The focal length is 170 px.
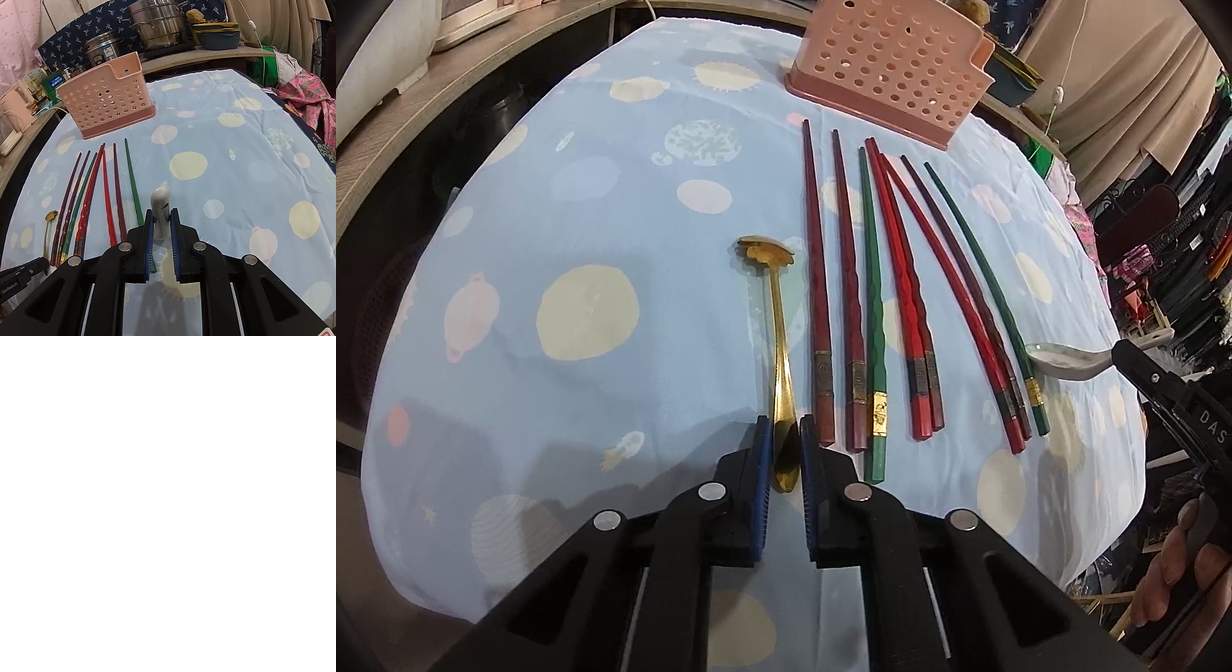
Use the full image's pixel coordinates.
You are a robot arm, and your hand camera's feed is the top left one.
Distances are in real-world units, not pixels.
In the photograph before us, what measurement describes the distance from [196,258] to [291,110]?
0.364 metres

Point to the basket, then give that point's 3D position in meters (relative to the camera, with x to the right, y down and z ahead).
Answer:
(108,101), at (-0.120, -0.137, 0.303)

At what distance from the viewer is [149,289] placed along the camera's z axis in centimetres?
13.6

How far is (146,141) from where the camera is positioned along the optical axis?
287 mm

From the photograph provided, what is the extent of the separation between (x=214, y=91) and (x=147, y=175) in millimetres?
278

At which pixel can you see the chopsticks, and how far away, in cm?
[88,197], 23.6 cm

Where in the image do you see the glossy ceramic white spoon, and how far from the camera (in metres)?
(160, 210), 0.116 metres

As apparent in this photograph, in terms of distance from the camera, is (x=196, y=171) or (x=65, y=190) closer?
(x=196, y=171)

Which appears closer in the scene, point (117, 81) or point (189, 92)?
point (117, 81)

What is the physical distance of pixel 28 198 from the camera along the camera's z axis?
28.2cm

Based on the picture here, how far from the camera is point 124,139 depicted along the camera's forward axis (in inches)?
12.02

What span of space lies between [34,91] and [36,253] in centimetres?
109.6

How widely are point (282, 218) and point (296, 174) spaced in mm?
69

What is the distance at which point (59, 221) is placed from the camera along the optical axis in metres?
0.220

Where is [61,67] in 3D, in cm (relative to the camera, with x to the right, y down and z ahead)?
(-86.5, -84.0, 97.4)

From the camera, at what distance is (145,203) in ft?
0.678

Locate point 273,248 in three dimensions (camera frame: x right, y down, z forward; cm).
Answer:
(11.1, 8.3, 13.2)

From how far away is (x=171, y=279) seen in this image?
139mm

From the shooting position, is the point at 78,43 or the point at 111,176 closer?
the point at 111,176

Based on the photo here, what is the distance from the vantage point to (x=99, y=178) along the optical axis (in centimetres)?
25.9
